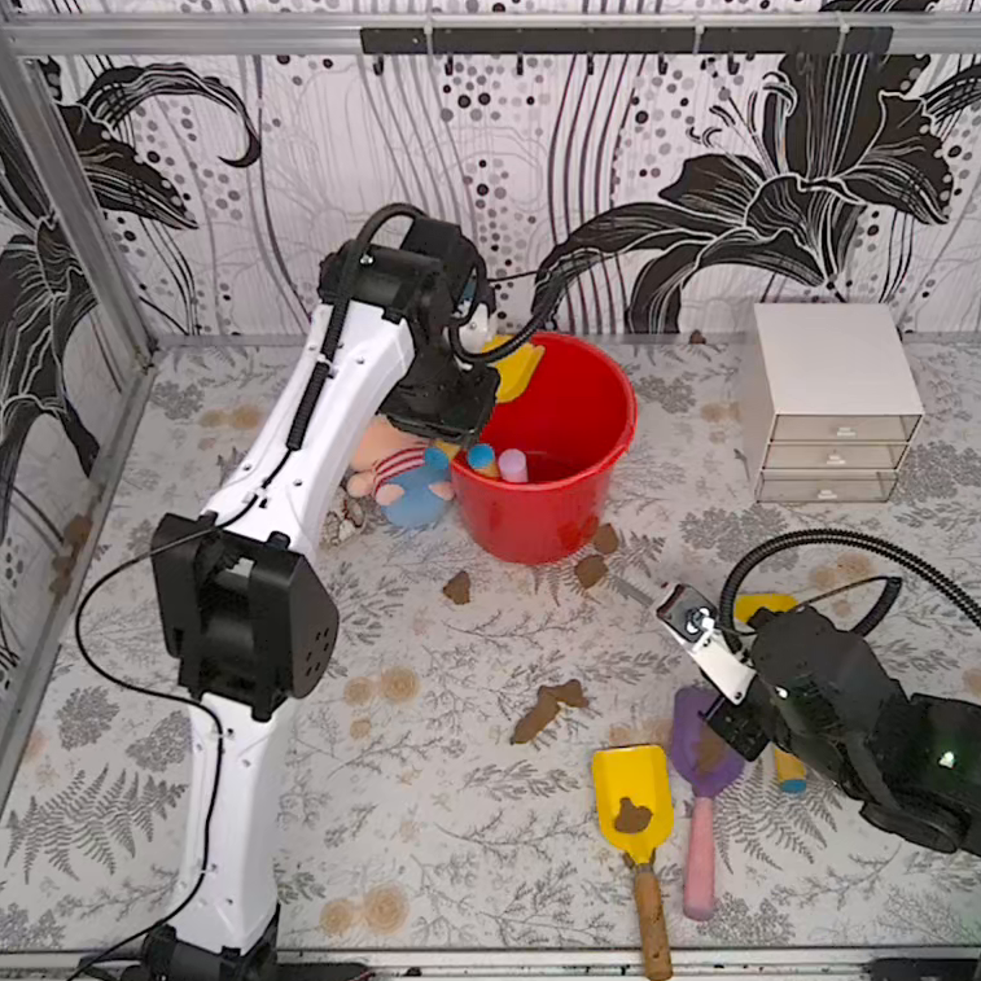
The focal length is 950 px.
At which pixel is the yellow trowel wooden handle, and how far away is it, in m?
(634, 784), 0.863 m
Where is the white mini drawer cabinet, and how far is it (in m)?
(832, 406), 0.972 m
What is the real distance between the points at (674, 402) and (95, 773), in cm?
73.9
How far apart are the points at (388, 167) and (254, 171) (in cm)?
15.2
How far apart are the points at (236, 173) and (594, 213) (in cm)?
41.6
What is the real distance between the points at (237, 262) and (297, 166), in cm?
16.6
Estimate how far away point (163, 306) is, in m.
1.230
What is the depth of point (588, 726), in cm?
90.5
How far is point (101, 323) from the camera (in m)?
1.185
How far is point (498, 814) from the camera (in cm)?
85.8
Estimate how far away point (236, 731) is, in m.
0.601
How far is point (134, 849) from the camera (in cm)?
84.0
